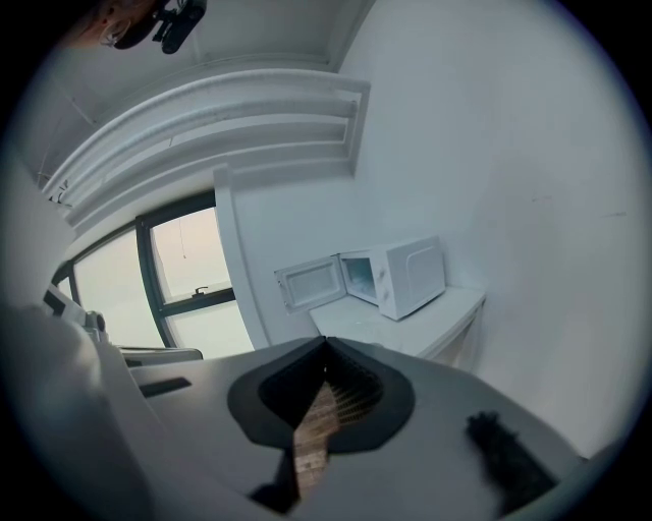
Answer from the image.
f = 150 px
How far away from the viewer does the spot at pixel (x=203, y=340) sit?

Depth: 105 cm.

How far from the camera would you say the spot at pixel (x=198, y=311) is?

105 cm from the camera.

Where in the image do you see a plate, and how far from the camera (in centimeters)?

There isn't a plate in this view.

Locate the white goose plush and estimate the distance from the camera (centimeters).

I can't find the white goose plush in this picture.

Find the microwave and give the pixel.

(x=408, y=274)

